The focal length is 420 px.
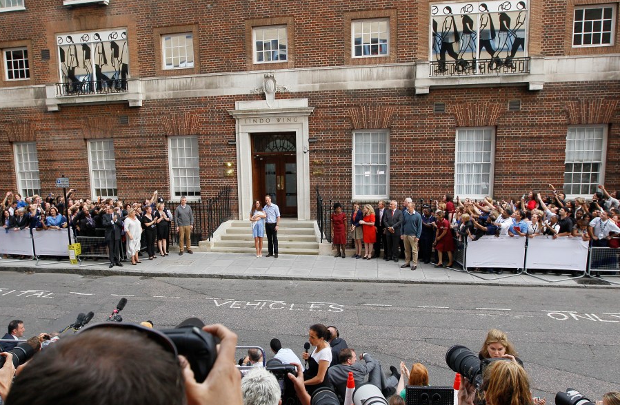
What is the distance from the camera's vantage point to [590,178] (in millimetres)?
14317

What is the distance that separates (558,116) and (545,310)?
26.3ft

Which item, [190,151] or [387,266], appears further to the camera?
[190,151]

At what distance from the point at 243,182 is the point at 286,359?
38.7 ft

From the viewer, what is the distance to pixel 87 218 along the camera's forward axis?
13.6m

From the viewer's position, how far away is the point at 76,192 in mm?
17320

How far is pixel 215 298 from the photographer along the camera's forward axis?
10025 mm

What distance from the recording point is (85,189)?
17256mm

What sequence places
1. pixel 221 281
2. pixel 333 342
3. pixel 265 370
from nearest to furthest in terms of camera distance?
pixel 265 370 < pixel 333 342 < pixel 221 281

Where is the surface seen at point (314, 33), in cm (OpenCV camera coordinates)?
(15, -612, 1503)

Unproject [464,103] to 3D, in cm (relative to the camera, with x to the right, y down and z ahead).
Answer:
(535, -343, 1440)

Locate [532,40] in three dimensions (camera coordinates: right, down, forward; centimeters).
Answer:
(743, -541, 1388)

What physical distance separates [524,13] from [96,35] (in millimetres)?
15934

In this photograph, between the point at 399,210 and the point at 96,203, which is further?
the point at 96,203

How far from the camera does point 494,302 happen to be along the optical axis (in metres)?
9.43

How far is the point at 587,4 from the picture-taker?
13.6 metres

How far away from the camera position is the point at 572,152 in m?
14.3

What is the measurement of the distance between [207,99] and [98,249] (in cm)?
665

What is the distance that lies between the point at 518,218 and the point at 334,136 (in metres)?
6.78

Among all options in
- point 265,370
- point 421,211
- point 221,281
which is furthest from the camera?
point 421,211

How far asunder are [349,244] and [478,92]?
6.90 m

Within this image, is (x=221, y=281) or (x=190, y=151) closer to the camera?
(x=221, y=281)

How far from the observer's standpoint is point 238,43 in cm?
1553
